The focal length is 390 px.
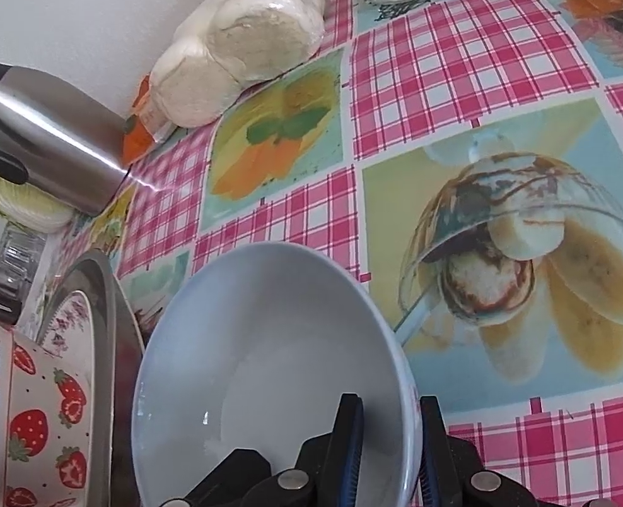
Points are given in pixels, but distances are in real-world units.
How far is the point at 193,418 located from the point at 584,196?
0.176 metres

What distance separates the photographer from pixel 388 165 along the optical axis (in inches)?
6.96

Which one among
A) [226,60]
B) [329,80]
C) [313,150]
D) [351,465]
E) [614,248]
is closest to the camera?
[351,465]

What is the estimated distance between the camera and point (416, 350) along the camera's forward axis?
13.4 centimetres

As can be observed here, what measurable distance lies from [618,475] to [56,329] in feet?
1.141

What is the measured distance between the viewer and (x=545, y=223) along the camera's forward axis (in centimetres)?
12.1

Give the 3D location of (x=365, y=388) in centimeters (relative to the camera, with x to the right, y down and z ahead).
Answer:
(1.6, 4.2, 11.5)

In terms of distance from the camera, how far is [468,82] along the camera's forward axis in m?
0.166

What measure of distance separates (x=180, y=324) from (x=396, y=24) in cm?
22.4

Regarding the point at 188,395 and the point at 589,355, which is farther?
the point at 188,395

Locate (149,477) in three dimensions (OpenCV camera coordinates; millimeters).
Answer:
(-68, 83, 124)

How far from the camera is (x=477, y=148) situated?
0.151 meters

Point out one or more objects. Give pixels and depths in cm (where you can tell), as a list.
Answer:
- steel thermos (43, 144)
- pale blue bowl (264, 365): 14.5 cm

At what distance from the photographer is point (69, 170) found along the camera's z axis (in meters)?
0.389

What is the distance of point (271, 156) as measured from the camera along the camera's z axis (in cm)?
23.6

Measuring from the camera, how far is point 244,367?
0.149 meters

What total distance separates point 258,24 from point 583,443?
286 mm
